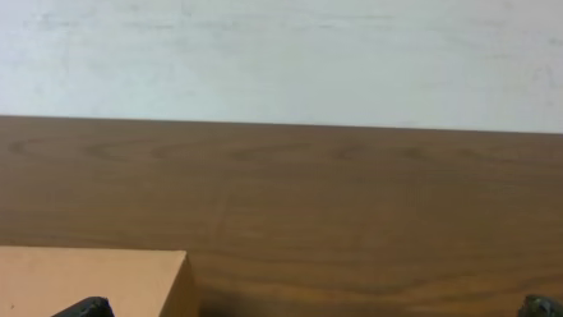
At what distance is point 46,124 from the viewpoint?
643mm

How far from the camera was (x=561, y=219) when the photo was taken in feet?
1.30

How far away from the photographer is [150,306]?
0.20 metres

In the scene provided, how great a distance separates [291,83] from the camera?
0.60 m

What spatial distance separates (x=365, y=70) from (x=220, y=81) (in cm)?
21.0

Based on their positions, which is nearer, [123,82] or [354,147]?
[354,147]

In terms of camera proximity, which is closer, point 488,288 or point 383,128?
point 488,288

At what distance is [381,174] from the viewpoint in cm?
48.8

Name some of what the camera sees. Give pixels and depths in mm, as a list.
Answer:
- pale wall (314,26): 560 mm
- container (33,301): 206 mm

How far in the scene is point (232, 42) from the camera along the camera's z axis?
587 mm

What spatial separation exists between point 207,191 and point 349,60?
10.52 inches

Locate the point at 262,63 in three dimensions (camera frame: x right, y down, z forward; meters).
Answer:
(-0.025, -0.133, 0.594)

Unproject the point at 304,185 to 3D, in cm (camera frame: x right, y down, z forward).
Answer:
(2.7, 3.1, 47.0)

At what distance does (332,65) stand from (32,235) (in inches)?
16.05

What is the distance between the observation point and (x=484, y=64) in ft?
1.79

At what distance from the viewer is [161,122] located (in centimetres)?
64.7

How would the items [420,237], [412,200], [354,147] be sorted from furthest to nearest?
[354,147] > [412,200] > [420,237]

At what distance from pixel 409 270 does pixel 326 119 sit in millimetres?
316
